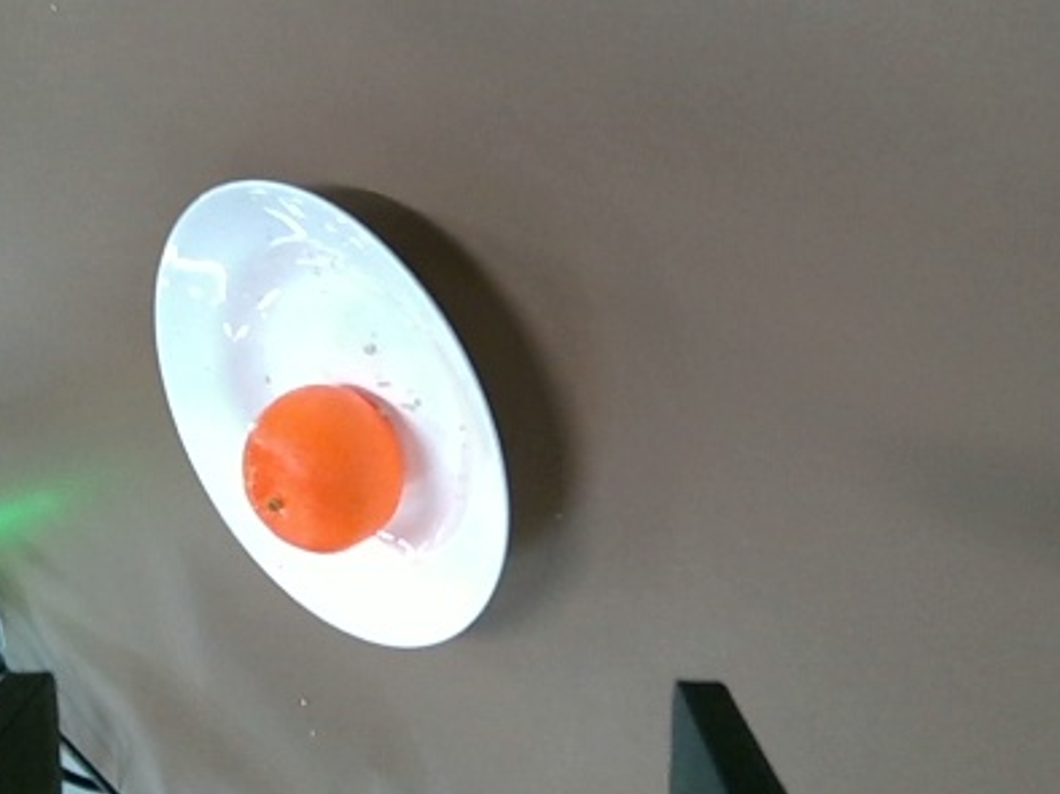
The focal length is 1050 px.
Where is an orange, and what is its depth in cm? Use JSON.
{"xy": [324, 469], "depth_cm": 43.4}
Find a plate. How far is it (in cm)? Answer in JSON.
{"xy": [254, 281], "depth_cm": 48.5}
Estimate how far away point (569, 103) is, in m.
0.35
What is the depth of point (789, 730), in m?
0.38
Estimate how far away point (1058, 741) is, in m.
0.32
